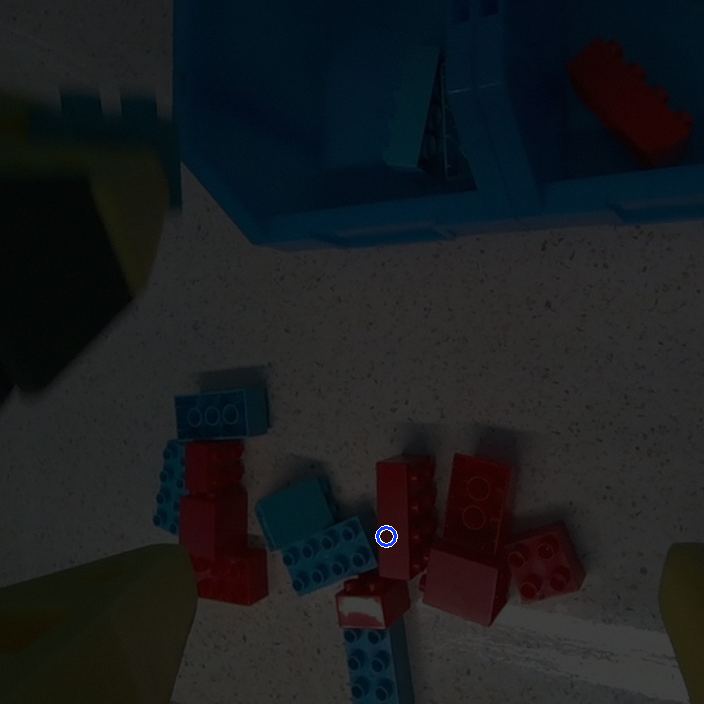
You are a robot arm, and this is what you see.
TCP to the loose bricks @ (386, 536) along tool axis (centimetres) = 17
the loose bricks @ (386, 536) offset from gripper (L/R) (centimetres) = left 2
